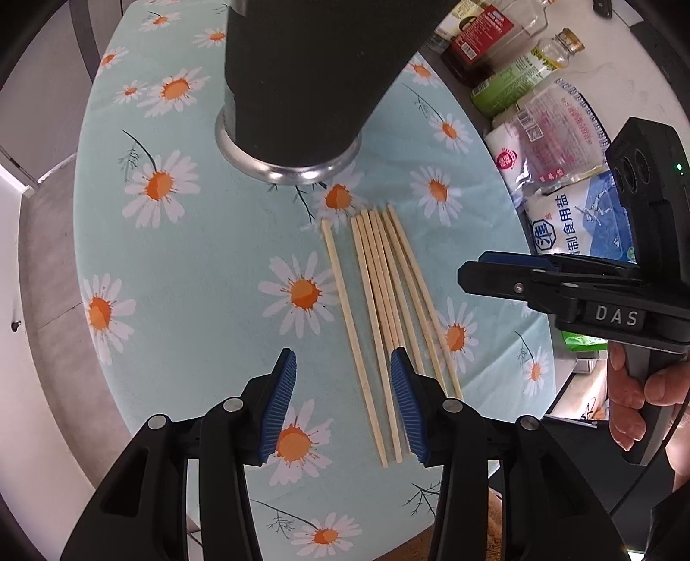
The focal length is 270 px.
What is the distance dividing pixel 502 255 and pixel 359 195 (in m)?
0.116

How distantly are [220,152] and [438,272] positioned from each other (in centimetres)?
19.9

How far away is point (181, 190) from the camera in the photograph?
5.97 inches

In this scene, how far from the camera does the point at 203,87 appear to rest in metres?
0.160

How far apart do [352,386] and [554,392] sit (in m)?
0.321

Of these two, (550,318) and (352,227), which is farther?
(550,318)

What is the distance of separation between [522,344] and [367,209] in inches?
8.88

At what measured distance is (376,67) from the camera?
3.62 inches

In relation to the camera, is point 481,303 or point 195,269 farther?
point 481,303

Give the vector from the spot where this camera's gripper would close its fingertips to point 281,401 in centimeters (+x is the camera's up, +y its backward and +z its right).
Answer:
(-0.8, 3.9, -2.4)

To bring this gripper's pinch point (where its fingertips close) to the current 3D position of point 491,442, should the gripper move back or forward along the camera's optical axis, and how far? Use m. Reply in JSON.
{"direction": "back", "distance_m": 0.068}

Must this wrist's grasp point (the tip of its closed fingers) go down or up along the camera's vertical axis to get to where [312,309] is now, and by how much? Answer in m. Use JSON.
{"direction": "up", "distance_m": 0.021}

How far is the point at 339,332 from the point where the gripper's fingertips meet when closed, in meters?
0.050

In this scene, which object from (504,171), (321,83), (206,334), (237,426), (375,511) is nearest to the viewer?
(237,426)

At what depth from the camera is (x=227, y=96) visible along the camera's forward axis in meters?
0.122

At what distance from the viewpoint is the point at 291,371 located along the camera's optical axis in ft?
0.366

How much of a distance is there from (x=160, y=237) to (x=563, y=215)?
394mm

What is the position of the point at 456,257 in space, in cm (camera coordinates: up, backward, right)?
(2.8, -22.5, 9.8)

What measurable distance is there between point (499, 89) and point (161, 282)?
1.416ft

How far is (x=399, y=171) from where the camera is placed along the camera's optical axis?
0.215 metres

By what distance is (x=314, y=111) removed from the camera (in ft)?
0.387

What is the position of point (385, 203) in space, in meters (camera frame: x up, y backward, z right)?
(0.068, -0.205, 0.031)

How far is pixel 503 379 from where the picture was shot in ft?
0.763

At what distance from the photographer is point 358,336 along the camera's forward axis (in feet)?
0.604

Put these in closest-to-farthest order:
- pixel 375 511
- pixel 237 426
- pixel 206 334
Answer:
pixel 237 426 < pixel 206 334 < pixel 375 511

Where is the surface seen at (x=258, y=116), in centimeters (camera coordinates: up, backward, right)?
(9.7, -12.2, -5.0)

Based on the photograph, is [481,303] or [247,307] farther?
[481,303]
